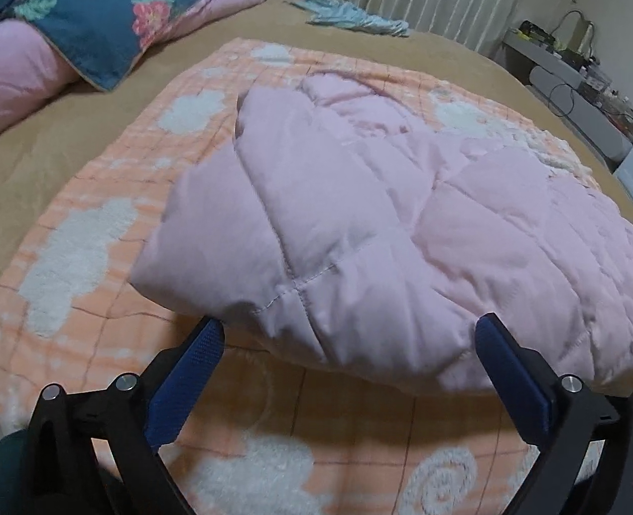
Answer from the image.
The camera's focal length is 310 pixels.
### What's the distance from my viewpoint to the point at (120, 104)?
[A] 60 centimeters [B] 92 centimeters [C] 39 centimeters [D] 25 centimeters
C

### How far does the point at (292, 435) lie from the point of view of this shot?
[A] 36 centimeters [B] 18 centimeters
B

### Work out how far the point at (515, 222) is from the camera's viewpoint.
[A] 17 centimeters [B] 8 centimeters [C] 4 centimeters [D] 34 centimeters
A

